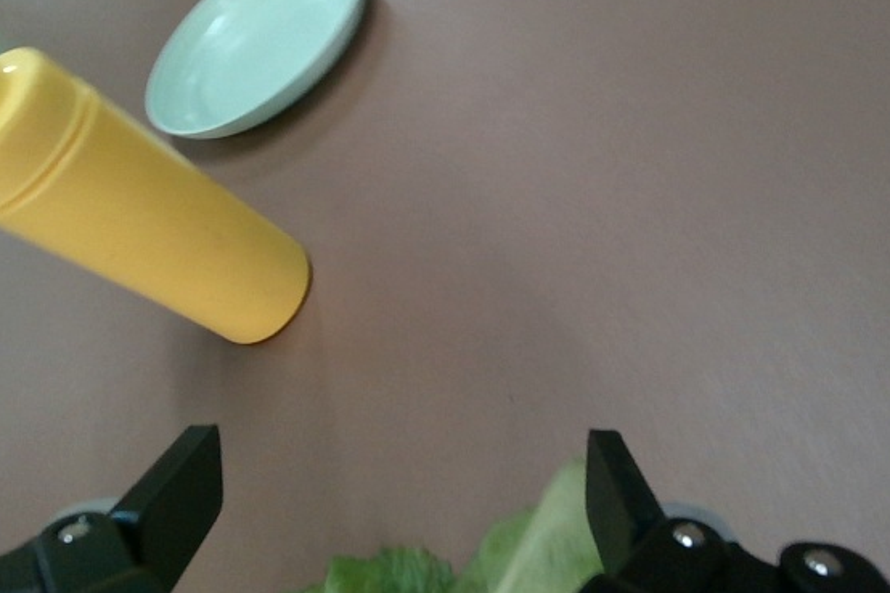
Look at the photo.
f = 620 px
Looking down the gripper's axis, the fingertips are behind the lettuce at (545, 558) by 19 millimeters.
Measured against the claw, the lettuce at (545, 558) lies right.
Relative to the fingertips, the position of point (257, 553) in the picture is lower.
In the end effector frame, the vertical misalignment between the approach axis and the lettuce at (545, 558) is 47 millimeters down.
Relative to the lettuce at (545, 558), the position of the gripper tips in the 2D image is higher.
